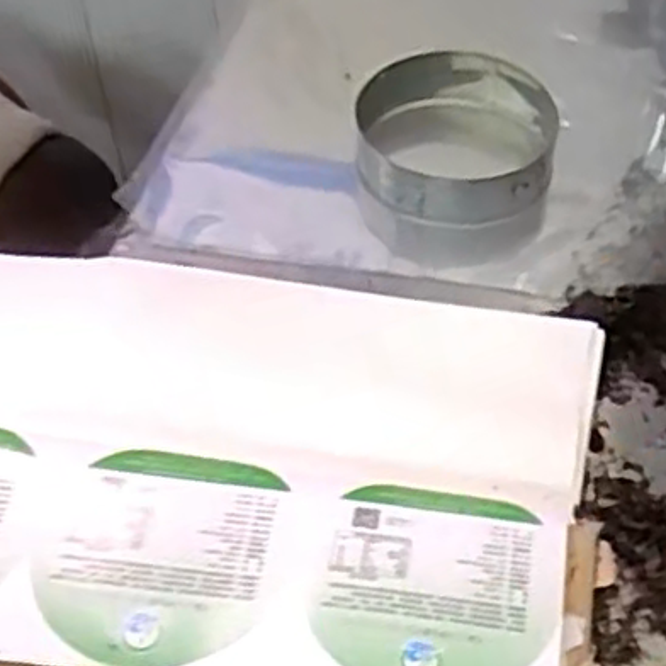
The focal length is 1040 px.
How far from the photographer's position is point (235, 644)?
57.5 cm

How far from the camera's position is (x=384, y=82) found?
97.1cm

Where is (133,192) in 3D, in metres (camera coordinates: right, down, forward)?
(-0.162, -0.113, 0.921)

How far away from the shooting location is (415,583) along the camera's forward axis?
60.1cm

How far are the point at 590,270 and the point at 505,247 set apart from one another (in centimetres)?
9.2

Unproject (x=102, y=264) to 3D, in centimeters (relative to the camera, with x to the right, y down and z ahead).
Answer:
(-17.5, -5.0, 85.1)

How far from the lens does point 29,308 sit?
85.5 centimetres

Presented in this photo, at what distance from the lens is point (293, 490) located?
2.169 ft

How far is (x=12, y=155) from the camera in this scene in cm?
129.4

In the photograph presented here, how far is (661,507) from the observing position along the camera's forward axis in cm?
67.6

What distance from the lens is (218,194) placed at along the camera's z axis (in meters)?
0.90

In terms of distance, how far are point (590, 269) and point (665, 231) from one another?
0.08m

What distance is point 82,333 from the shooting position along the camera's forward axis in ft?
2.74

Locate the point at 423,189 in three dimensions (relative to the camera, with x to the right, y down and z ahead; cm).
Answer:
(7.6, -11.5, 85.8)

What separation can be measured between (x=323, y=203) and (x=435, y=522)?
368 mm
